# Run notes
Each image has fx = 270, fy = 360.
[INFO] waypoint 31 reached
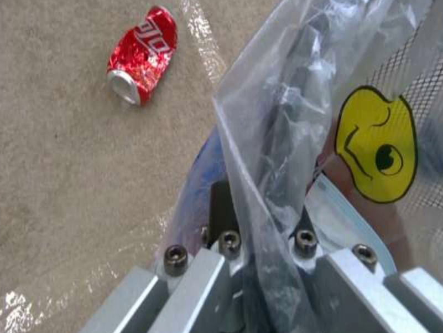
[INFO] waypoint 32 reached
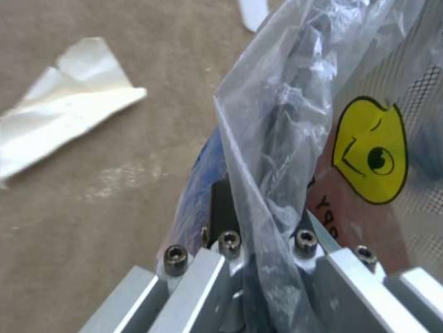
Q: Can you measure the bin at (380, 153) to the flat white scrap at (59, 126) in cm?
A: 46.5 cm
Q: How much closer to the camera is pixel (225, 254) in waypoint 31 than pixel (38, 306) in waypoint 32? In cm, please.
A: 28.1 cm
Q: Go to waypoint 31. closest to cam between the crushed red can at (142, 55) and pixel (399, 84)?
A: pixel (399, 84)
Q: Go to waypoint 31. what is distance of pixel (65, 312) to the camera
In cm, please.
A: 33.6 cm
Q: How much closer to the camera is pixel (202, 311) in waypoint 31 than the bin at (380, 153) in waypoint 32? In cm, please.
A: 11.3 cm
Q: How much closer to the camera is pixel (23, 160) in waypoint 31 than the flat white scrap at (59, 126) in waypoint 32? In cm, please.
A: 8.1 cm
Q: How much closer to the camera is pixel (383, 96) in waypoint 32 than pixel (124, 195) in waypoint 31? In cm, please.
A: 23.2 cm
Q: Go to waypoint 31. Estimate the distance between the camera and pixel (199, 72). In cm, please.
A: 49.8 cm
